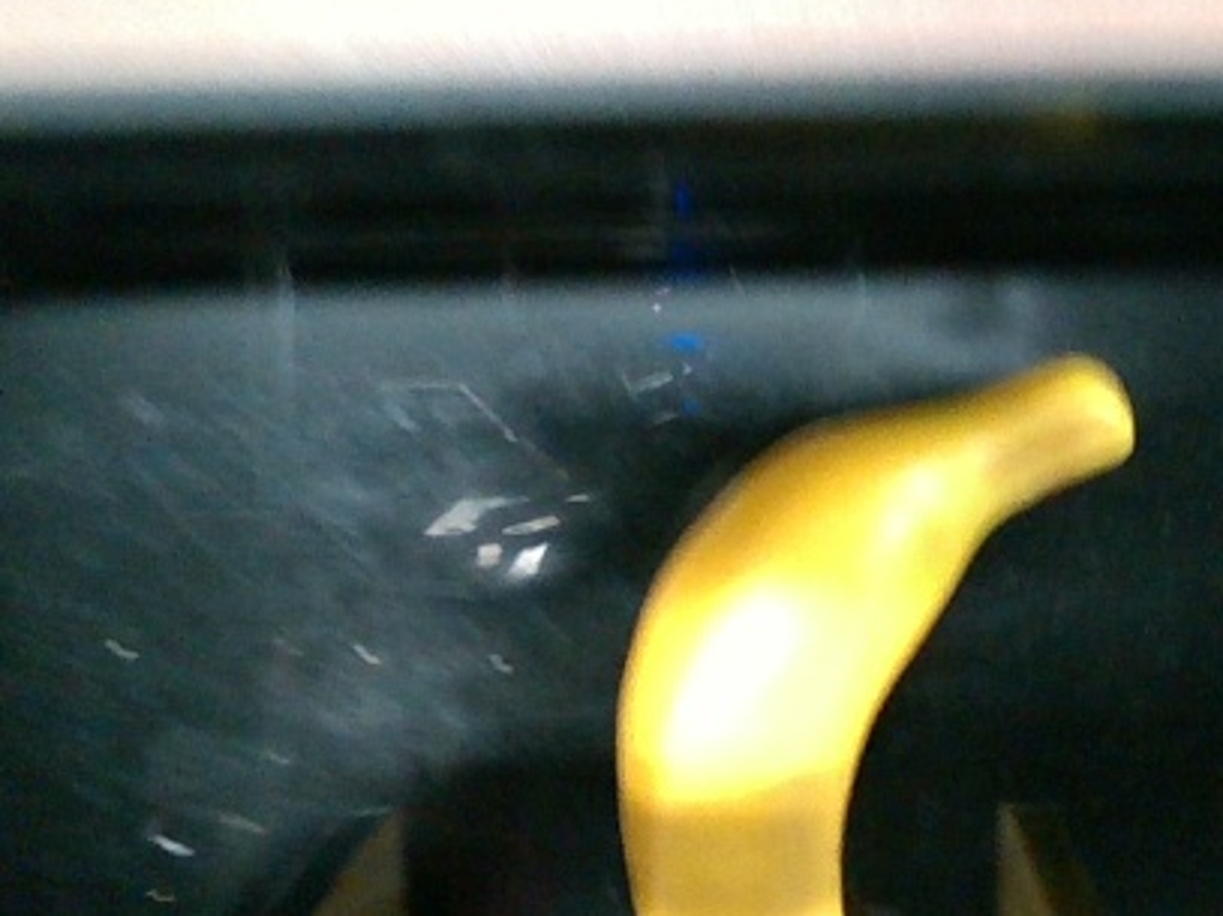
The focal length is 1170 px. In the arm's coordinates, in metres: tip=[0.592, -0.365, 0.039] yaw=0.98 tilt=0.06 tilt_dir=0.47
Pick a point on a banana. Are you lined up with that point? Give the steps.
Banana: pixel (791, 605)
Going straight down, the gripper lands at: (705, 837)
Error right in the image ≈ 0.012 m
Error up in the image ≈ 0.034 m
Image right, in the arm's axes = (cos(yaw), sin(yaw)) = (cos(0.98), sin(0.98)) = (0.557, 0.830)
Image up, in the arm's axes = (-sin(yaw), cos(yaw)) = (-0.830, 0.557)
Move = error right × image right + error up × image up = 0.012 × (0.557, 0.830) + 0.034 × (-0.830, 0.557) = (-0.022, 0.029) m
Target = tip + move = (0.592, -0.365) + (-0.022, 0.029) = (0.570, -0.336) m
Distance to move = √((-0.022)² + 0.029²) = 0.036 m
Lined up (within 0.02 m)? 0.036 ≥ 0.02, so no
